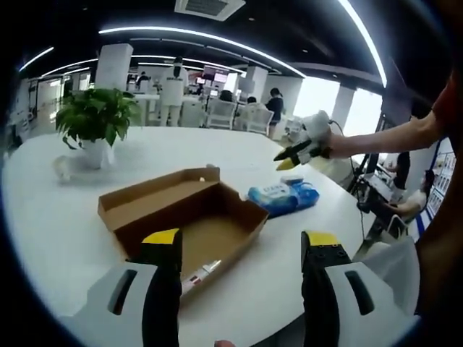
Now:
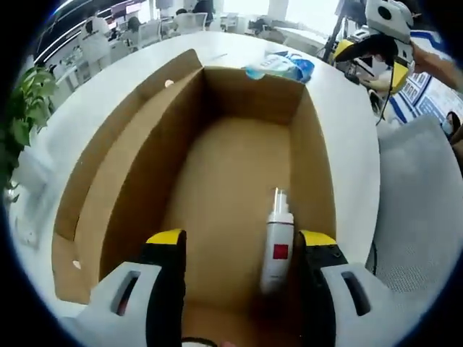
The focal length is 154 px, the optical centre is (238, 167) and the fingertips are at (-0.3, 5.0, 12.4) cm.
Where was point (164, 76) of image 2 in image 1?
[201, 174]
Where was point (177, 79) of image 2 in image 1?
[206, 179]
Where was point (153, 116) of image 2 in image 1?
[181, 196]
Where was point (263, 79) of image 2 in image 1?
[246, 203]
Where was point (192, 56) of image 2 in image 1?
[217, 171]
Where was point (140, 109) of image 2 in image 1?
[177, 185]
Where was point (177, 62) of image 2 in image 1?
[209, 171]
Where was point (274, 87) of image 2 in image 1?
[252, 209]
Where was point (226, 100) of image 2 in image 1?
[226, 205]
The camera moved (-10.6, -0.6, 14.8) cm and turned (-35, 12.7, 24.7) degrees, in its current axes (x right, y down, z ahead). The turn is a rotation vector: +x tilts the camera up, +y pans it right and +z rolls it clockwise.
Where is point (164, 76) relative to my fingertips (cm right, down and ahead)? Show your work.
In image 1: (201, 174)
Lens distortion: too large to triangulate
Estimated depth ≈ 20.3 cm
Right of the camera ≈ -12.3 cm
Down from the camera ≈ -15.3 cm
From the fingertips = (right, down, depth) − fingertips = (-12.3, -15.3, 20.3) − (-0.3, 5.0, 12.4) = (-12.0, -20.3, 7.9) cm
Between the fingers? no
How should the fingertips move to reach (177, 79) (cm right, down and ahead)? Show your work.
In image 1: (206, 179)
Lens distortion: too large to triangulate
Estimated depth ≈ 20.4 cm
Right of the camera ≈ -9.8 cm
Down from the camera ≈ -14.3 cm
From the fingertips = (right, down, depth) − fingertips = (-9.8, -14.3, 20.4) − (-0.3, 5.0, 12.4) = (-9.5, -19.3, 8.0) cm
Between the fingers? no
